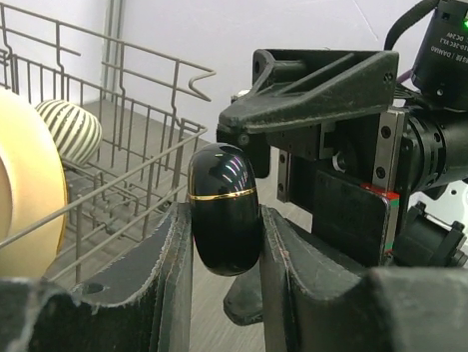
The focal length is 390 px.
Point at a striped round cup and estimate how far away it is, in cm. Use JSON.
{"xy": [71, 130], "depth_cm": 52.4}
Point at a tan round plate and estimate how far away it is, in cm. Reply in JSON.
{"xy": [1, 184], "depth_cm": 32.1}
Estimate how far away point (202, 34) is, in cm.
85.5
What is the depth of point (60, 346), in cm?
4.0
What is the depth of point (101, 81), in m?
0.977
